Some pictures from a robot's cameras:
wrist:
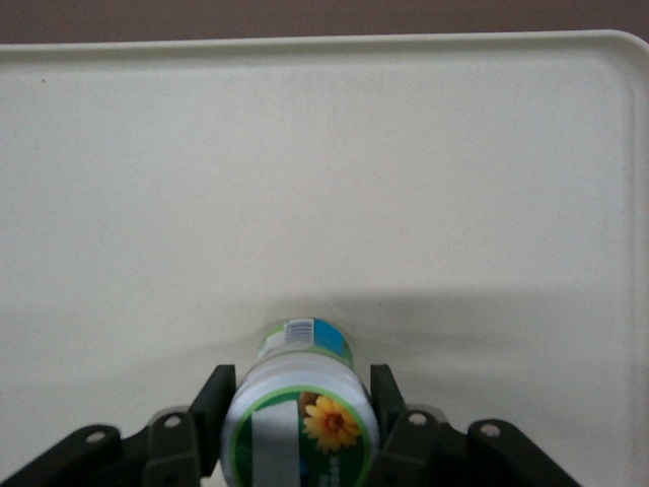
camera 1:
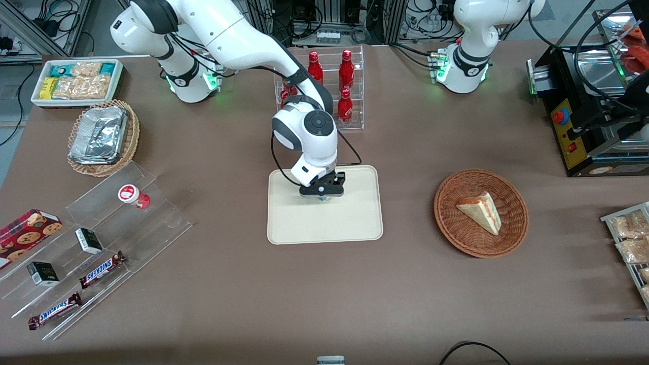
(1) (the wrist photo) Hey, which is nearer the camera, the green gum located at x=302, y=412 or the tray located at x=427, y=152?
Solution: green gum
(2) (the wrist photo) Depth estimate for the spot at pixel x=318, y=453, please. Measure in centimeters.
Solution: 12.8
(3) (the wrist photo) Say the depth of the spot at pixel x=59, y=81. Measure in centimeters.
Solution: 20.8
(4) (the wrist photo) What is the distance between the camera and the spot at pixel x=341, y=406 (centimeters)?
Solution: 12.9
